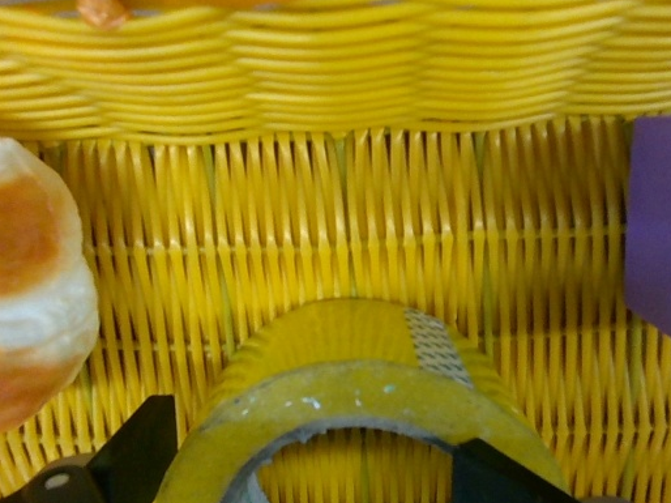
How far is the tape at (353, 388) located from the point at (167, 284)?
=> About 7.7 centimetres.
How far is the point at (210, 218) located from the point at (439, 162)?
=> About 7.4 centimetres.
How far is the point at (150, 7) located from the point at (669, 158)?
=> About 13.4 centimetres.
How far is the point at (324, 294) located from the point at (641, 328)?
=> About 10.7 centimetres.
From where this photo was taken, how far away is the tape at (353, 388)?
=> About 12.1 centimetres.
